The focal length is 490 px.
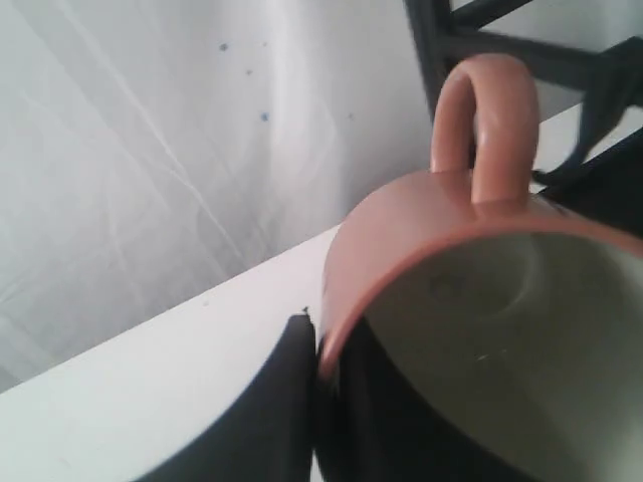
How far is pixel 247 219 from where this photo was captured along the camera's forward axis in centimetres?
74.1

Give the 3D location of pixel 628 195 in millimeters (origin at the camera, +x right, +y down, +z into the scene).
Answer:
(218, -17, 353)

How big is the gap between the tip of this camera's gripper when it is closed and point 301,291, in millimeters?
503

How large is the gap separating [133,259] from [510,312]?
642 mm

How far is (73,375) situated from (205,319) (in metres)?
0.17

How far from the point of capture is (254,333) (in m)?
0.58

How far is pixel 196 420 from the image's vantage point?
20.05 inches

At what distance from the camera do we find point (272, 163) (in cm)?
71.8

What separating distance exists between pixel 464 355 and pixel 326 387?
0.232 ft

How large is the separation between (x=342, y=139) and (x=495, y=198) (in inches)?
25.74

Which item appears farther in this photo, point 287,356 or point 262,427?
point 287,356

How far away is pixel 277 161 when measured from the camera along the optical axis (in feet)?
2.36

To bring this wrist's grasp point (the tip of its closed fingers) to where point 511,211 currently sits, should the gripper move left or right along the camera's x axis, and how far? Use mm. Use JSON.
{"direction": "right", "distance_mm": 33}

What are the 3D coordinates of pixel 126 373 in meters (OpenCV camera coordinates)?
(-0.231, 0.184, 0.595)

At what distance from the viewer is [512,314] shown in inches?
5.89

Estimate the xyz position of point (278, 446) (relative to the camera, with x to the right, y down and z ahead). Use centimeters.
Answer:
(-0.6, 3.0, 6.7)

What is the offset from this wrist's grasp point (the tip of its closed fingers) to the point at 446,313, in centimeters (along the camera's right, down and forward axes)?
(3.7, -0.3, 3.3)

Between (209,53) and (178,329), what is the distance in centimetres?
35.0

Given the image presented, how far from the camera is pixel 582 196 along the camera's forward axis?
1.188 ft

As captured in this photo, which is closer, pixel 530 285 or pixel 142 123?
pixel 530 285

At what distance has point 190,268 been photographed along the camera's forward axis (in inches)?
29.22

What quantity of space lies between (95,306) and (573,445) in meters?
0.71

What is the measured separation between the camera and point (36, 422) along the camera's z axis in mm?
578

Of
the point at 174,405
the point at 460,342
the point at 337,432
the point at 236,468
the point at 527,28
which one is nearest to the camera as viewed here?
the point at 236,468

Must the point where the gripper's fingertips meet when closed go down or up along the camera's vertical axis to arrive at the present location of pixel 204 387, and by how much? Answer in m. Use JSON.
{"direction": "down", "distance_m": 0.151}

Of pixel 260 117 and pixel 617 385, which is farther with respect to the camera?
pixel 260 117

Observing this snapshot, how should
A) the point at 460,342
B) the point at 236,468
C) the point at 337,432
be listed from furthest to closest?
the point at 460,342, the point at 337,432, the point at 236,468
